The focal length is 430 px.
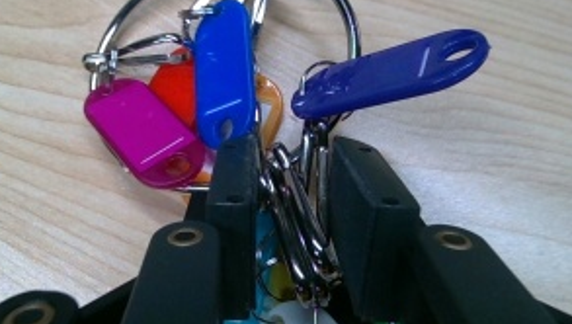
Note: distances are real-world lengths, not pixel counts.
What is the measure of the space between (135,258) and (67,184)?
3.3cm

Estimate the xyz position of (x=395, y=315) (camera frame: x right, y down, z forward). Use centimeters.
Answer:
(2.0, 2.8, 7.9)

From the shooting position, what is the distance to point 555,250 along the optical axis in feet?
0.398

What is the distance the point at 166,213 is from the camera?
125 millimetres

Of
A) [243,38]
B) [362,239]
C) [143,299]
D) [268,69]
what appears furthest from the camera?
[268,69]

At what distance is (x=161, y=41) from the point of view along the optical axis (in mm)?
143

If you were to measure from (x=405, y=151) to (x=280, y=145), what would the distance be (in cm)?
4.4

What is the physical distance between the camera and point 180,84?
0.131 meters

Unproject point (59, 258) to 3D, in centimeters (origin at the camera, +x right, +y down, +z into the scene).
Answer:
(-6.6, 2.8, 12.0)

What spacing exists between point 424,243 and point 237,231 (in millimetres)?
31

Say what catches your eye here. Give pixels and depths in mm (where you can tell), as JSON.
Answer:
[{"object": "magenta tag", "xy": [139, 133], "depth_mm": 119}, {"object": "darker blue tag", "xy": [391, 71]}, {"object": "large silver wire ring", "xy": [344, 12]}, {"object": "bright blue tag", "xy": [223, 71], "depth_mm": 123}, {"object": "orange-red tag", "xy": [172, 90], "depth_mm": 130}]

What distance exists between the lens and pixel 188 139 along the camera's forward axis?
0.379ft

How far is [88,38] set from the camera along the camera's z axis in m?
0.147

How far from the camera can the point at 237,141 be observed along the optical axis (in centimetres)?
9.6

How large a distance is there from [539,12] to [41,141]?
173mm

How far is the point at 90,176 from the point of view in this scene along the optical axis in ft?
0.422

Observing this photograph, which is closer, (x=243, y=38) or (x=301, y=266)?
(x=301, y=266)

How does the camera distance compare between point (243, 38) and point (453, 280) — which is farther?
point (243, 38)
